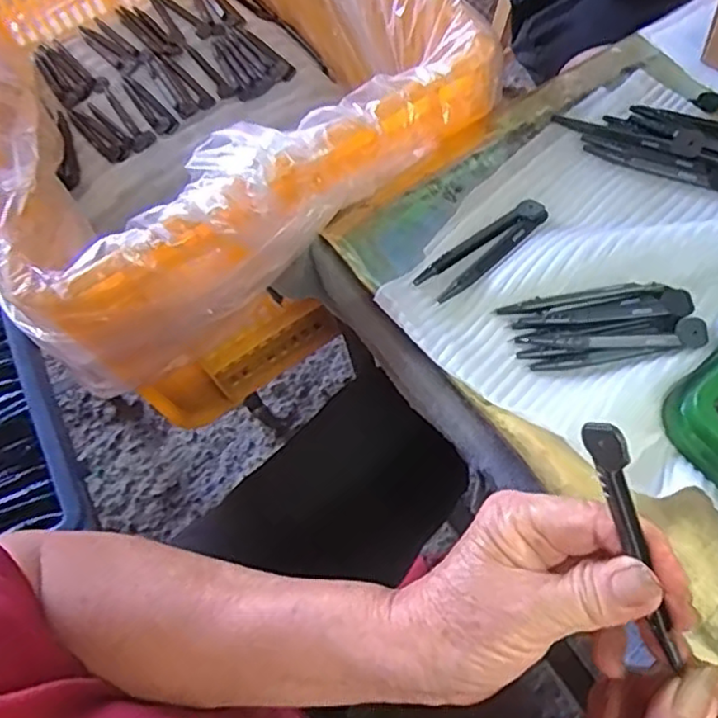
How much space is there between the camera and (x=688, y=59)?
0.44 m

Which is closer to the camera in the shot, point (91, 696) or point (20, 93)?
point (91, 696)

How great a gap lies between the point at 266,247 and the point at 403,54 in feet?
0.68

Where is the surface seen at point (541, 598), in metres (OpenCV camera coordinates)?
(0.068, 0.086, 0.243)

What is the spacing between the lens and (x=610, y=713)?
10.32 inches

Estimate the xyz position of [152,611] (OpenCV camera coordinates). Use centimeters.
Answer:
(-8.5, 10.5, 29.7)

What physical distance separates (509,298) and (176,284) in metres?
0.21

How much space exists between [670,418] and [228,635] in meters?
0.24

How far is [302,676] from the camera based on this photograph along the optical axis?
28.2cm

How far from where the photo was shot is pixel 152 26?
2.242 ft

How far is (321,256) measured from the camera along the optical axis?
0.42m

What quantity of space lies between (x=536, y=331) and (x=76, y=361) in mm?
297

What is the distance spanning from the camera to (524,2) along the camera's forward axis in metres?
0.71

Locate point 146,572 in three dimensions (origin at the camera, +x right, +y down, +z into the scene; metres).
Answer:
(-0.092, 0.093, 0.311)

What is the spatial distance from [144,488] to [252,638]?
2.181ft

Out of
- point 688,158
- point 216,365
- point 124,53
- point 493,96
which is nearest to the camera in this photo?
point 688,158

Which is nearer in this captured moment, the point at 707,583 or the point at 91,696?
the point at 91,696

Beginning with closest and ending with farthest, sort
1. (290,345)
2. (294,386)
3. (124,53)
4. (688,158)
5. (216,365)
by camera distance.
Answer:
1. (688,158)
2. (216,365)
3. (290,345)
4. (124,53)
5. (294,386)

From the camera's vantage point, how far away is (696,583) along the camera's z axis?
0.31 meters

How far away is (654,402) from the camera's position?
34.2cm

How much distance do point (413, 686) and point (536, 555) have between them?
0.219 feet

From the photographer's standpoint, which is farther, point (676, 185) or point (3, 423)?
point (3, 423)

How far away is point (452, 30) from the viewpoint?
440mm
